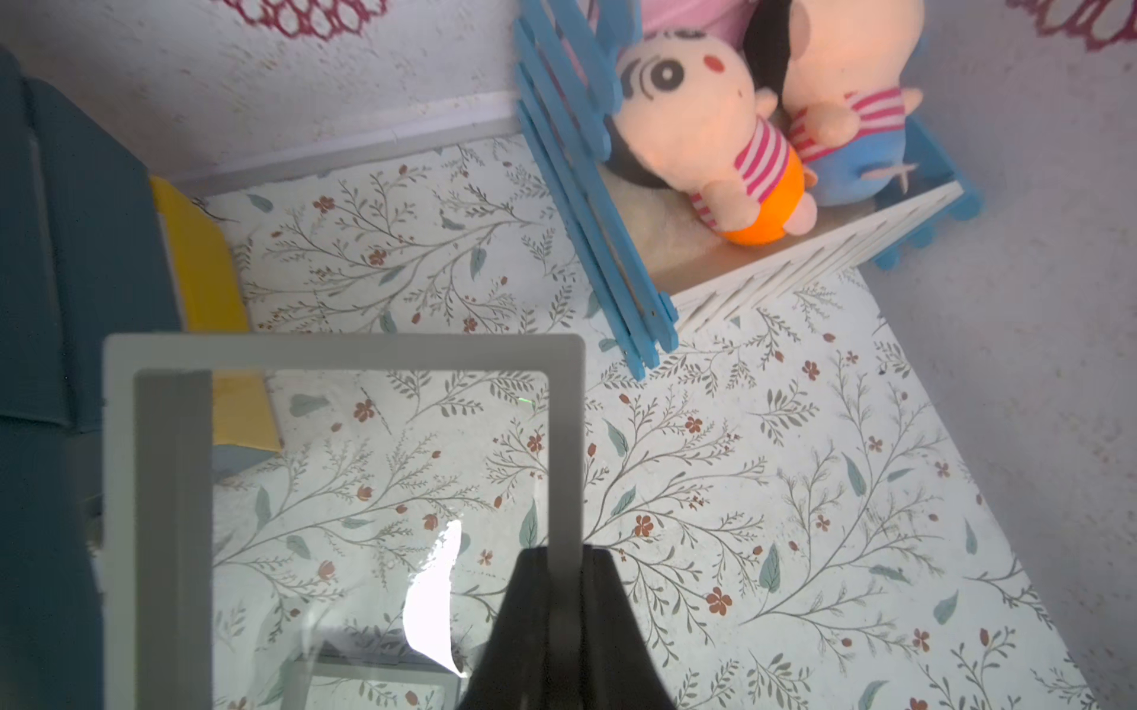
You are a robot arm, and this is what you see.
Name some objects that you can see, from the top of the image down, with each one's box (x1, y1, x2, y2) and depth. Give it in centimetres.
1. plush doll: [744, 0, 924, 206], 27.7 cm
2. blue white toy crib: [514, 0, 982, 379], 28.9 cm
3. plush doll: [612, 29, 817, 246], 26.0 cm

